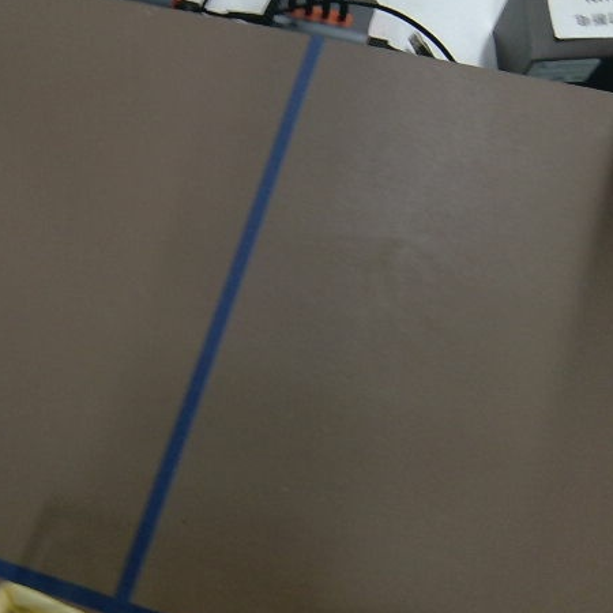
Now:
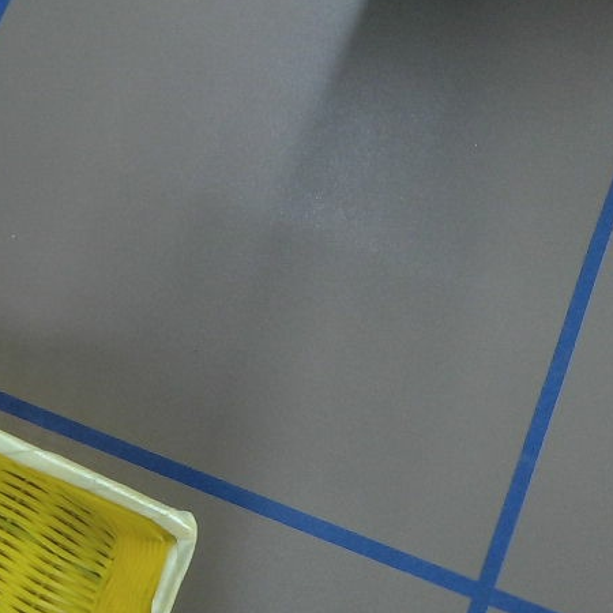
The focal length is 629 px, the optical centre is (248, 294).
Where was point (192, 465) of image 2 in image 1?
out of view
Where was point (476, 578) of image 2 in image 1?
out of view
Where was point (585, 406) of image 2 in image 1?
out of view
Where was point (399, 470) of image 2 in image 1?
out of view
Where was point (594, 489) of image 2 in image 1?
out of view
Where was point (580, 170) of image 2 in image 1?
out of view
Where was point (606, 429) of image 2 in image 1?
out of view
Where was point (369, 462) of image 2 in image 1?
out of view
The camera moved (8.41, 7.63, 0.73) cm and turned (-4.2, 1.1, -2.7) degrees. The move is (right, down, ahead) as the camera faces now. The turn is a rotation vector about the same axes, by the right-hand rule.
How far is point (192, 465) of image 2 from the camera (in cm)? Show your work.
Match in image 1: out of view, so can't triangulate
Depth by eye ≈ 36.2 cm
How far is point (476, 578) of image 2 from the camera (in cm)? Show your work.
Match in image 1: out of view, so can't triangulate
Depth by eye ≈ 35.5 cm
